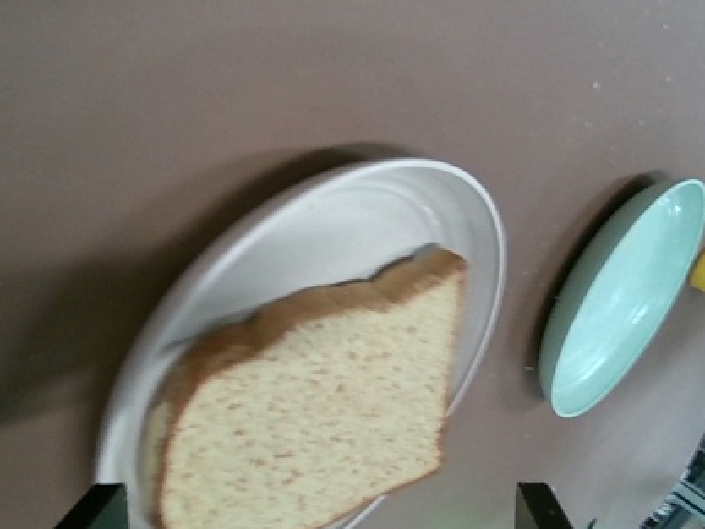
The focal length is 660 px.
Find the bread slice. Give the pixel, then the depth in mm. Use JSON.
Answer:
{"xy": [311, 411], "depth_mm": 263}

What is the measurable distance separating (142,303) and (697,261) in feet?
2.116

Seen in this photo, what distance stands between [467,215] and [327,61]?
0.359ft

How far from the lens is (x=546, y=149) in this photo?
0.346 m

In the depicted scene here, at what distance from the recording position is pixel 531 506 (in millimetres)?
135

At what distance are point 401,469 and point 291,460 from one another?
0.267 ft

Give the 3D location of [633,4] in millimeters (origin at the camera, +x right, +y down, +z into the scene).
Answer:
(149, -138, 339)

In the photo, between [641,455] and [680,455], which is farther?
[680,455]

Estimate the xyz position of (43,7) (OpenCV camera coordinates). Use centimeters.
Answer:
(-7.2, -6.0, 15.1)

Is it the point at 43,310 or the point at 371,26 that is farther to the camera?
the point at 371,26

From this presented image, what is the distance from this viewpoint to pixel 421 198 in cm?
27.6

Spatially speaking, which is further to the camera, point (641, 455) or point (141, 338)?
point (641, 455)

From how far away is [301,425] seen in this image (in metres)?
0.263

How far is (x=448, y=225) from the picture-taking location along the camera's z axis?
0.977ft

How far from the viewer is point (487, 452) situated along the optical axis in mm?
499

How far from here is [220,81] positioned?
0.630 ft

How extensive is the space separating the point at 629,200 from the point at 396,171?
0.928 ft

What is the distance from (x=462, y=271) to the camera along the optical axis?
0.285 metres
